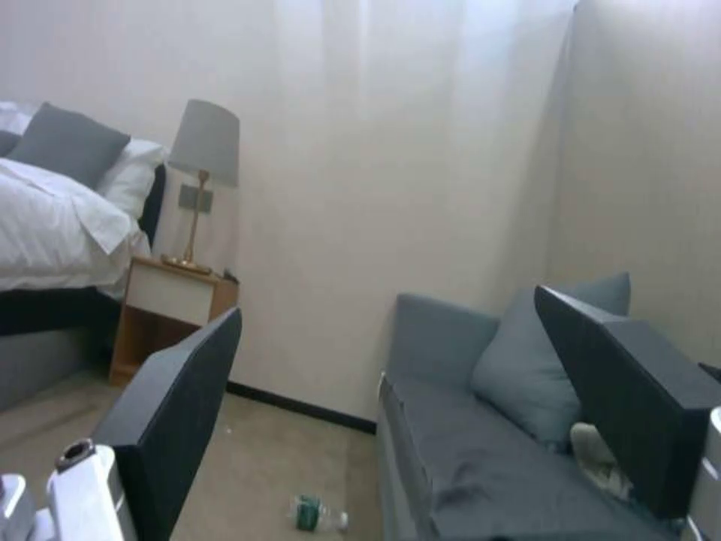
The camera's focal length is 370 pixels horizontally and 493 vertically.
| the point at [61, 217] camera distance (m) | 1.27 |
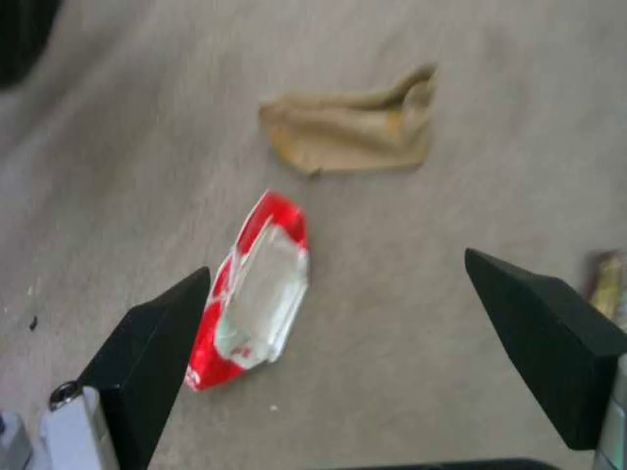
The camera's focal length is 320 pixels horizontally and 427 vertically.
| the point at [15, 106] camera distance (m) | 0.48 |
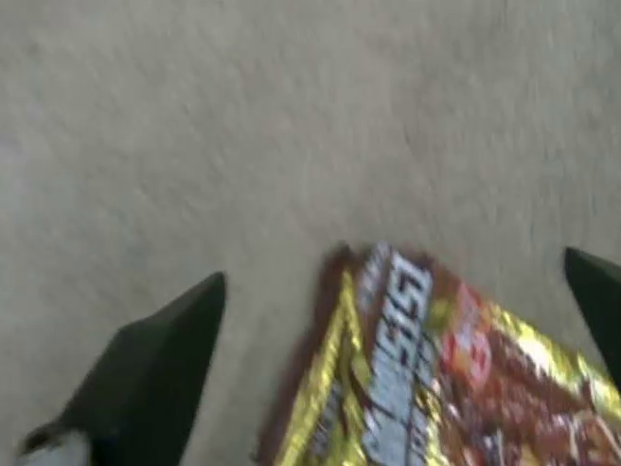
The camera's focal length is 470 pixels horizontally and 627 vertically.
| the gold-brown wrapper at [465, 421] camera distance (m) | 0.16 |
